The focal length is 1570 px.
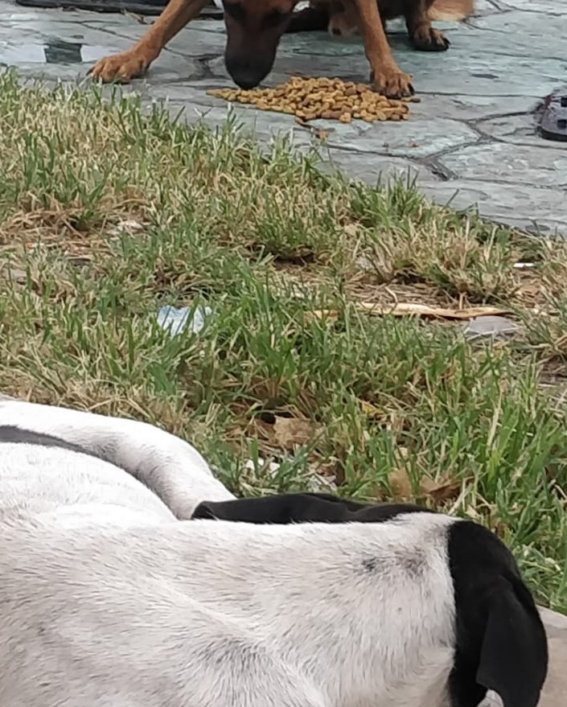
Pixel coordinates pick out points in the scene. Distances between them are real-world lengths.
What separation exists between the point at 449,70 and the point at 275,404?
335 centimetres

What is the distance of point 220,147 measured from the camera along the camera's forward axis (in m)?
4.62

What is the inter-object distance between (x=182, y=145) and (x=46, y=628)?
2990mm

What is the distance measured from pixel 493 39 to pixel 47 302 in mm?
3731

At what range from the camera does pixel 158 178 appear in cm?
435

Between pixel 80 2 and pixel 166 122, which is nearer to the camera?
pixel 166 122

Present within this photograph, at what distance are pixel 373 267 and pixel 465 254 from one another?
23 centimetres

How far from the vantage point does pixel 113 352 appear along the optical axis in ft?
10.5

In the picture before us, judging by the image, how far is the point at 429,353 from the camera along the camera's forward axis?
3.25 m

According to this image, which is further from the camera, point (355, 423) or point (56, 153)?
point (56, 153)

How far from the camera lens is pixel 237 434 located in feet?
9.90

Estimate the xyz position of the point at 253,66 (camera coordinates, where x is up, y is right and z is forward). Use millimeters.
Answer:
(1038, -107, 5652)

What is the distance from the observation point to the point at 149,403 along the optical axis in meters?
3.01

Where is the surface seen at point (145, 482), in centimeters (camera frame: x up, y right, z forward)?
(-19, -21, 234)

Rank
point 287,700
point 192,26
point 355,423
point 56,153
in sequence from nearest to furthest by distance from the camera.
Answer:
1. point 287,700
2. point 355,423
3. point 56,153
4. point 192,26

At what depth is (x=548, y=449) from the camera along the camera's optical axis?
9.38 ft

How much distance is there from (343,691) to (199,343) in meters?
1.60

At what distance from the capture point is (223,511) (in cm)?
204

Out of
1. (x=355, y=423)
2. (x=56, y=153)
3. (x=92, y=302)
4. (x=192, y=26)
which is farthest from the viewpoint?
(x=192, y=26)

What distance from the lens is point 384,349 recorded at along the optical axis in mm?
3247

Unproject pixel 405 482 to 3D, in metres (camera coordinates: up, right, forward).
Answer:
(-0.23, 0.21, 2.76)

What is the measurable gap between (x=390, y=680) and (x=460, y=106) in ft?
13.6

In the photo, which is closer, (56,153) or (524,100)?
(56,153)
